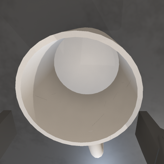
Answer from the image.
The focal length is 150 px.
[INFO] remaining stroke from fingertips to the mug: 6.4cm.
